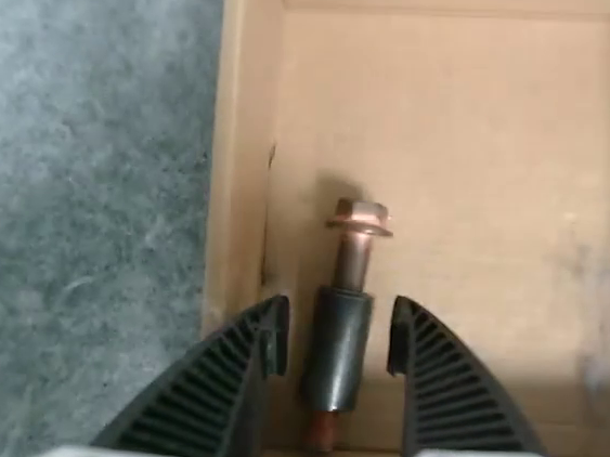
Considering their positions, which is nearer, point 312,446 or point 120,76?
point 312,446

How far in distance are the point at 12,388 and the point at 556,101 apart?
0.665 feet

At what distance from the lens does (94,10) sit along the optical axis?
0.18m

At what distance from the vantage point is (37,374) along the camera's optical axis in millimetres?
164

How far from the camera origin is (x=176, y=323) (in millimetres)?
163

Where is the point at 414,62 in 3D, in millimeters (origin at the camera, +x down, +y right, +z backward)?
(-58, 38, -167)

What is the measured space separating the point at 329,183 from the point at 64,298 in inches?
3.76

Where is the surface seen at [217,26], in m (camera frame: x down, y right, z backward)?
(-0.072, -0.031, -0.175)

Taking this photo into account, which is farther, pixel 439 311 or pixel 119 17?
pixel 119 17

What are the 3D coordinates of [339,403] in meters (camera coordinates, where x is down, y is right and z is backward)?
(0.050, 0.010, -0.142)

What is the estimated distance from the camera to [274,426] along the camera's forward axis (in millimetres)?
154

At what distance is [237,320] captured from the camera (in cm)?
11.2

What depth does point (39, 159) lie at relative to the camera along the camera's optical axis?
0.568 feet

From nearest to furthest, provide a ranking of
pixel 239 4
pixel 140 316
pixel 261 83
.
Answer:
pixel 239 4 < pixel 261 83 < pixel 140 316

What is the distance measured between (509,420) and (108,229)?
0.448ft

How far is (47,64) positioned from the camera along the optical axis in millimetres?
177

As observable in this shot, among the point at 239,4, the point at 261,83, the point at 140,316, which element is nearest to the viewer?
the point at 239,4

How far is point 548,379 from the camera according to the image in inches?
5.92

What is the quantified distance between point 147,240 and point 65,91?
6.2cm

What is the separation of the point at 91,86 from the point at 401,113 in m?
0.11

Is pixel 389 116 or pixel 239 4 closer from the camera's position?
pixel 239 4

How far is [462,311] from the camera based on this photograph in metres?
0.15

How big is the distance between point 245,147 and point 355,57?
6.6 cm
